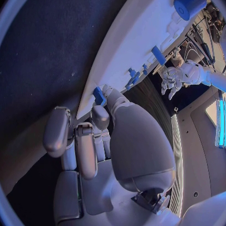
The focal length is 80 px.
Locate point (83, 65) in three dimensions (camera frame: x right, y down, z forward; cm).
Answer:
(-3.6, -4.6, 8.0)

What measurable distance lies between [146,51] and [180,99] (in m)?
3.349

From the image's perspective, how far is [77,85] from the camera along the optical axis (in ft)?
0.325

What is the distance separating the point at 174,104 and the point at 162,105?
2.543 feet

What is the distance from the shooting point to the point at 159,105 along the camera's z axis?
1993mm

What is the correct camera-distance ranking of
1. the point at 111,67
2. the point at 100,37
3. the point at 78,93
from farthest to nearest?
the point at 78,93 > the point at 111,67 > the point at 100,37

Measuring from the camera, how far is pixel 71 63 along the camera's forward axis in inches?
2.57

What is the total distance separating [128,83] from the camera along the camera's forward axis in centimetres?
29.9

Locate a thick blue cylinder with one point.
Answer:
[189, 4]

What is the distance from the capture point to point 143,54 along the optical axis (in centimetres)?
12.5

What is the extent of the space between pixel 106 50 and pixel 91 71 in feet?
0.106

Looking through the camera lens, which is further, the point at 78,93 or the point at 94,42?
the point at 78,93

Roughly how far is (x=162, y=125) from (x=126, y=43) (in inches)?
77.18

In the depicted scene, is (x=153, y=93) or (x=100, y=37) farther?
(x=153, y=93)

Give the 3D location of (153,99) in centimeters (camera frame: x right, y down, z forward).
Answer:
(106.4, -28.4, 179.4)

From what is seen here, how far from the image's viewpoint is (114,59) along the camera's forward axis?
0.076 metres

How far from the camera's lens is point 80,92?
119 mm

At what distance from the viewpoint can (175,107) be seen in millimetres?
2352
